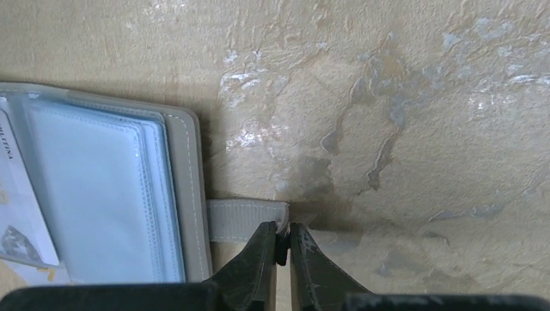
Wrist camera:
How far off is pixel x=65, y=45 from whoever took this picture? 5.8 in
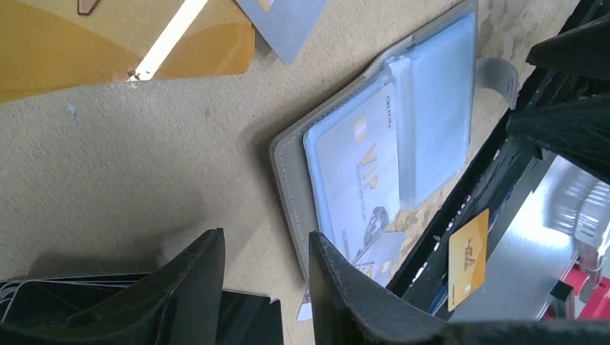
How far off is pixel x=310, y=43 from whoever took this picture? 6.3 in
